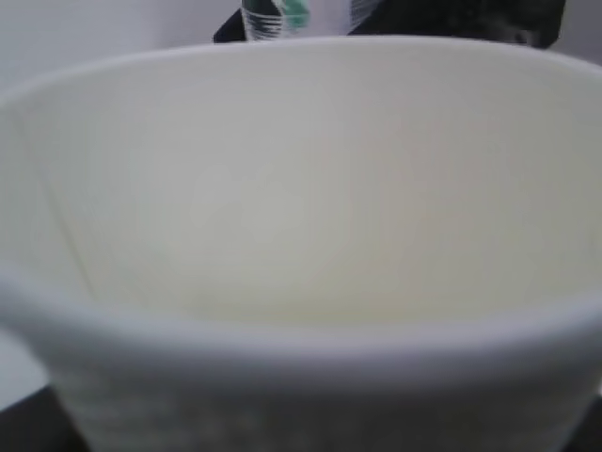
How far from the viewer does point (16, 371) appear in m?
0.261

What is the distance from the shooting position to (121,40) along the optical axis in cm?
55.7

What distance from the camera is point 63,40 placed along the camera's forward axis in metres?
0.520

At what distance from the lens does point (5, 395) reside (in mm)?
248

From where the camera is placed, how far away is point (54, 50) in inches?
20.30

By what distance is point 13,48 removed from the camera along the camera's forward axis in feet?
1.565

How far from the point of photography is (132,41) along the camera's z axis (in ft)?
1.858

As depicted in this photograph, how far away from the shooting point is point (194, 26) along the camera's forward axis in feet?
2.029
